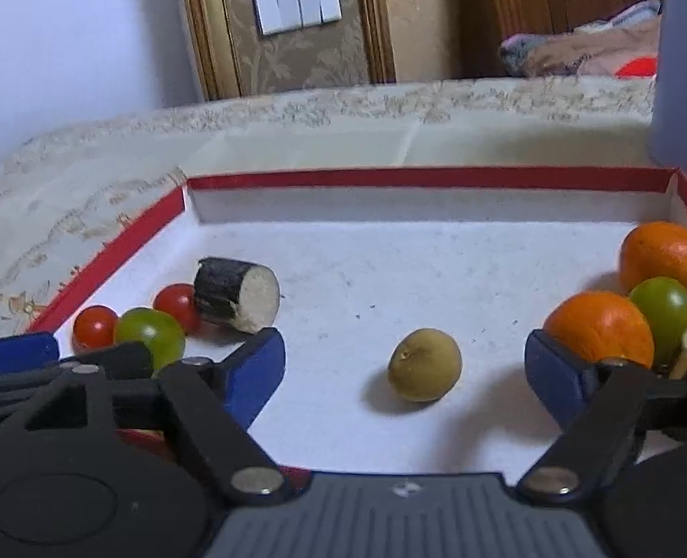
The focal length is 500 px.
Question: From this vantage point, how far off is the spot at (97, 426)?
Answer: Roughly 7.3 cm.

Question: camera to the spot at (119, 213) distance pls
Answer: Roughly 40.4 cm.

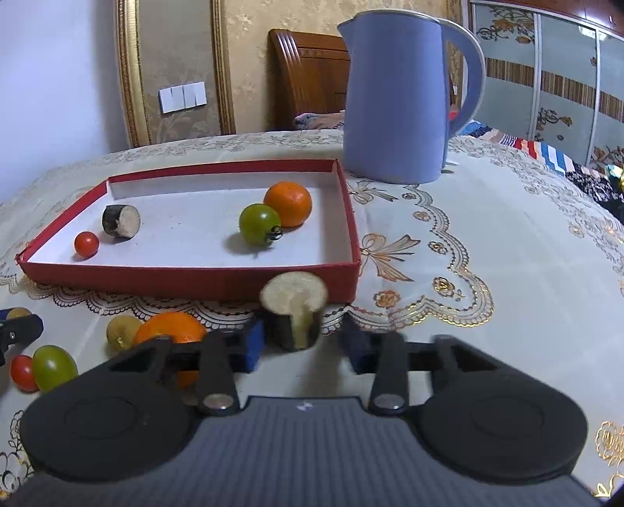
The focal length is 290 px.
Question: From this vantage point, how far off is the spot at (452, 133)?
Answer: Roughly 35.6 cm.

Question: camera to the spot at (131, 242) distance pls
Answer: Roughly 26.2 cm.

